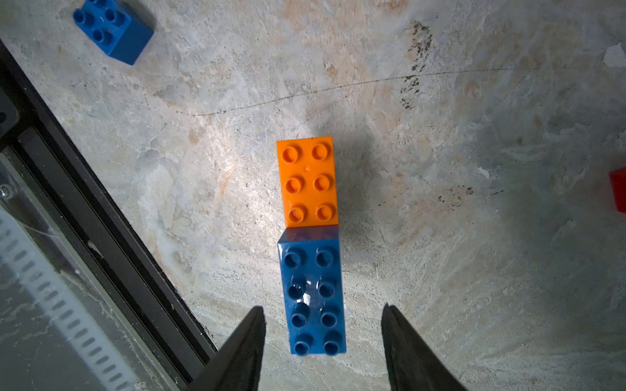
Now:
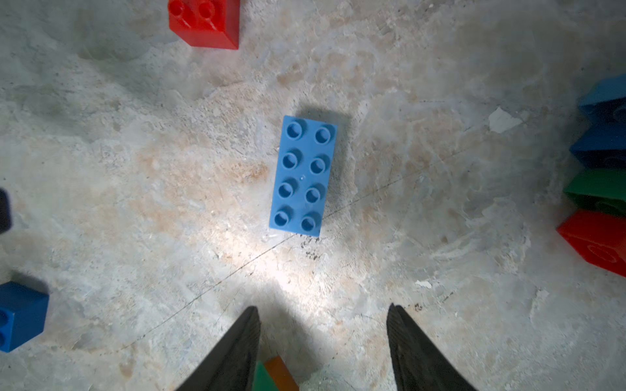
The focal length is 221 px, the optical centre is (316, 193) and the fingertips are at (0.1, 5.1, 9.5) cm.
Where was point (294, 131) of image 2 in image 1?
out of view
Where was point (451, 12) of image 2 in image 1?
out of view
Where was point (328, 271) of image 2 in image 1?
[412, 124]
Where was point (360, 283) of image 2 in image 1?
[434, 148]
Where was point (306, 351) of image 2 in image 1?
[360, 189]
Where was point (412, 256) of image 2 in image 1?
[486, 144]
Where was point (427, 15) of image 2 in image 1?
out of view
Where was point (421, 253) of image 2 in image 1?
[495, 144]
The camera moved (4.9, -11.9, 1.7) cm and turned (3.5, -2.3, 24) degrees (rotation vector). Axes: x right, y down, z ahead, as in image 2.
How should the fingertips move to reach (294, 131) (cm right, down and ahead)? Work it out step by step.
Match in image 1: out of view, so can't triangulate
Estimated depth ≈ 12.7 cm
Right of the camera ≈ -1.3 cm
Down from the camera ≈ -3.3 cm
Offset = (right, down, depth) − fingertips = (-1.3, -3.3, 12.7) − (0.1, 5.1, 9.5) = (-1.4, -8.4, 3.2) cm
Would closing now pinch that exact spot? no
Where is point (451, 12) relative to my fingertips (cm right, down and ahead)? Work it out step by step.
Match in image 1: out of view, so can't triangulate
Estimated depth ≈ 13.3 cm
Right of the camera ≈ 8.1 cm
Down from the camera ≈ -10.2 cm
Offset = (right, down, depth) − fingertips = (8.1, -10.2, 13.3) − (0.1, 5.1, 9.5) = (8.0, -15.3, 3.8) cm
Would closing now pinch that exact spot? no
